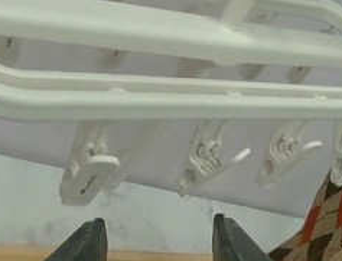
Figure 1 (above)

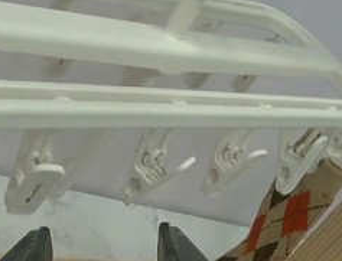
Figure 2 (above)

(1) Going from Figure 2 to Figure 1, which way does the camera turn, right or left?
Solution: Left
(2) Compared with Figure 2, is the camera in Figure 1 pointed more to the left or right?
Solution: Left
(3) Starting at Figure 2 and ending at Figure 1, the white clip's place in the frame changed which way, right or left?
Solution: Right
